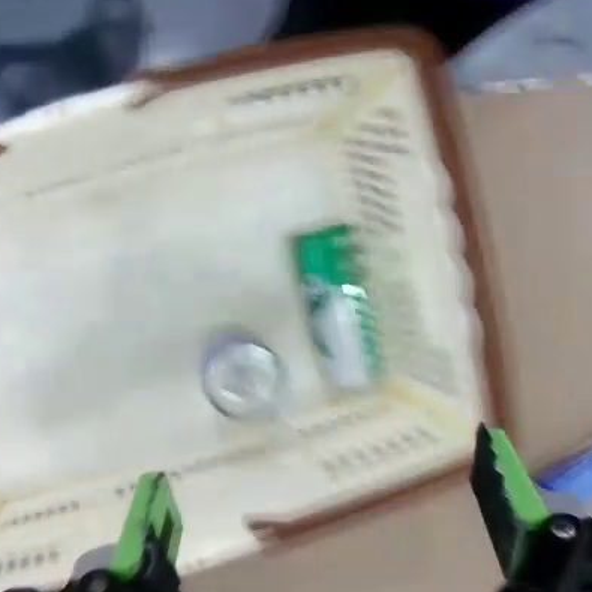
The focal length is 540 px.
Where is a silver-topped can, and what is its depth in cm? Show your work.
Position in the image: (240, 373)
Edges: (242, 337), (242, 418)
Span in pixels = 418 − 337 = 81 px
True span ≈ 5.0 cm
Distance from the camera = focal length × true span / span in pixels = 540 × 5.0 / 81 = 33.3 cm
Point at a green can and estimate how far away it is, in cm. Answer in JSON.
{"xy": [331, 304], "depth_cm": 41.9}
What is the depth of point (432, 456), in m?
0.305
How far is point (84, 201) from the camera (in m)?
0.418
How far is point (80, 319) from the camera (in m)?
0.429
